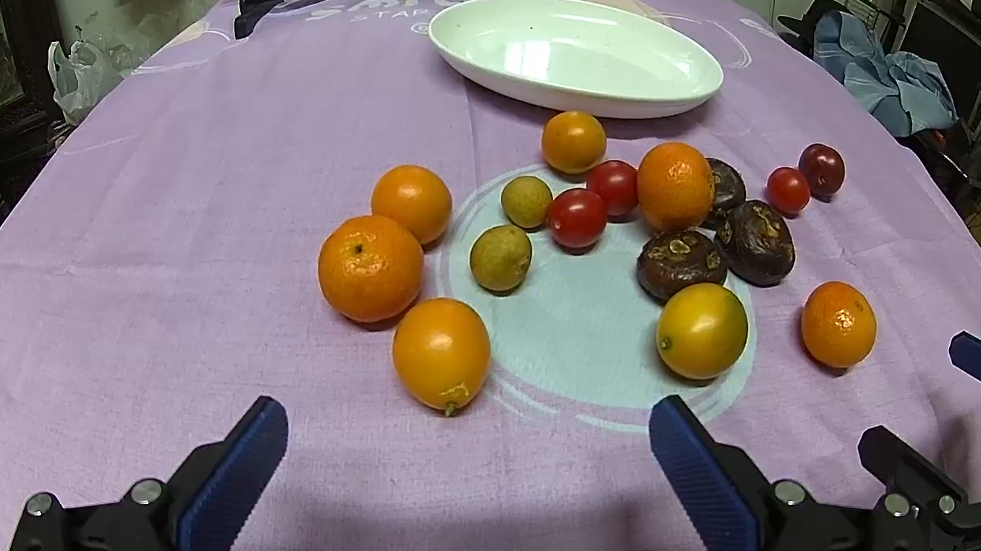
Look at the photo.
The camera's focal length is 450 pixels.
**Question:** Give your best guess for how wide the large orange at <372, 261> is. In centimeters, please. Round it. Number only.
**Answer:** 4

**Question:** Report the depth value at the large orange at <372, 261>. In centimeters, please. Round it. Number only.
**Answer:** 17

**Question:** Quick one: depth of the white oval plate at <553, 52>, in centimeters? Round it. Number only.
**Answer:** 37

